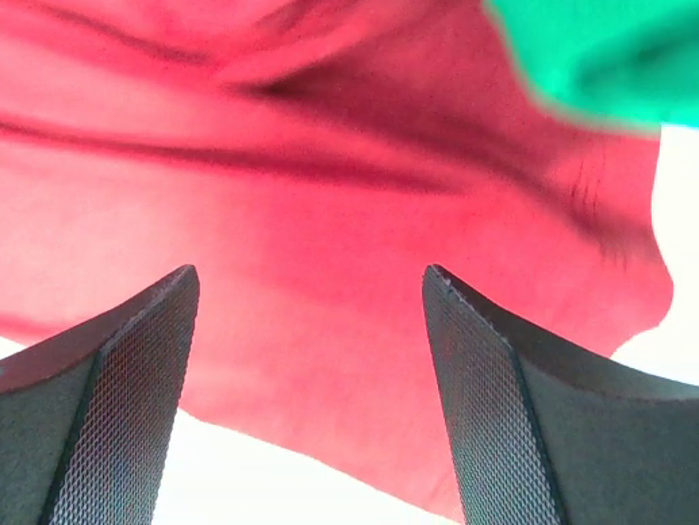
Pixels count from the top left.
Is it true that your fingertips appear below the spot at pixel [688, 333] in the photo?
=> No.
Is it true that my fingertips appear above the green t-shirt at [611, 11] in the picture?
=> No.
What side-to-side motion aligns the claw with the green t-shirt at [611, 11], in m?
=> Right: 0.048 meters.
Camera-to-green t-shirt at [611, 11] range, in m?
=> 0.083 meters.
